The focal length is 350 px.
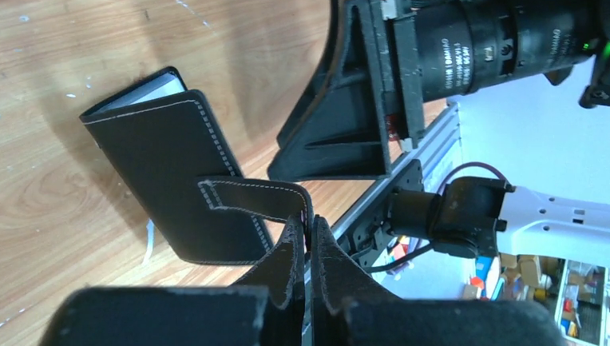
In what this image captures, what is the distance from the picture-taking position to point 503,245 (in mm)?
361

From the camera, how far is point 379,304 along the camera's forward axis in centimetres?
3.3

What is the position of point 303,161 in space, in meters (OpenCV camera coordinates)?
(-0.001, -0.007, 0.218)

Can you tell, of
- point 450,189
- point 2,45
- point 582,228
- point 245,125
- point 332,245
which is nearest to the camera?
point 332,245

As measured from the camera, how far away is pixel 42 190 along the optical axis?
18.7 centimetres

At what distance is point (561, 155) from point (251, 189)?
64.7 centimetres

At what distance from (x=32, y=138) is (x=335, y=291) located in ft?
0.624

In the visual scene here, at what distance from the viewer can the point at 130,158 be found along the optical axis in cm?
18.8

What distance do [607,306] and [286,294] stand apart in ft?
16.546

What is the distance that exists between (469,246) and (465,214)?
35mm

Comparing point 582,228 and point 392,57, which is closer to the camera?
point 392,57

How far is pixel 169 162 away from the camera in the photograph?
0.180m

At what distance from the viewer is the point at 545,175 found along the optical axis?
24.78 inches

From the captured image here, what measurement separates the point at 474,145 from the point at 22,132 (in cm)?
70.3

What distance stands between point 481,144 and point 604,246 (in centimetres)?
39.7

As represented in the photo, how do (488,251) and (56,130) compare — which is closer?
(56,130)

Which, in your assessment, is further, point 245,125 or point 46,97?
point 245,125

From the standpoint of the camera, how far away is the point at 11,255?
7.04 inches

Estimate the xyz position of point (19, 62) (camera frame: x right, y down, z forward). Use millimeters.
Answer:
(-144, -56, 177)

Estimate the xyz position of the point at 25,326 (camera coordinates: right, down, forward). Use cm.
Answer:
(-15.1, 8.3, 18.5)

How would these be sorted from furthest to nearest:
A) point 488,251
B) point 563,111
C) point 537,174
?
point 537,174, point 563,111, point 488,251

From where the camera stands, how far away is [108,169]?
0.211 m

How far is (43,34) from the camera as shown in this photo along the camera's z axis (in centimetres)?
18.4
